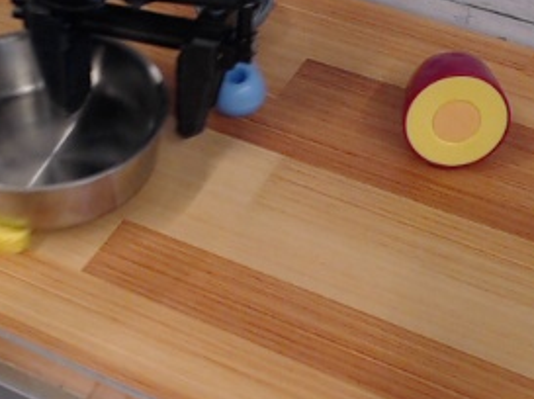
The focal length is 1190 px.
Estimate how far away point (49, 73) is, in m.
0.488
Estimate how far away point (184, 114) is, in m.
0.484
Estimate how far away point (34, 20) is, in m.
0.472
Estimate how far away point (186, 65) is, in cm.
46.6
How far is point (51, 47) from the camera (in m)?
0.478
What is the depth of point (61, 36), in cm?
47.6
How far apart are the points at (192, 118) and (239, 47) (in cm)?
3.8
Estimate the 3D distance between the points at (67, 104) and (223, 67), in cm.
6.8
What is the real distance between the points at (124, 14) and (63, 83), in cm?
4.1
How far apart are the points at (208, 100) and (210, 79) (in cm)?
1.2
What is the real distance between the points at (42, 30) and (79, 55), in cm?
3.0
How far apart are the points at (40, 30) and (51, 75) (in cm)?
2.2
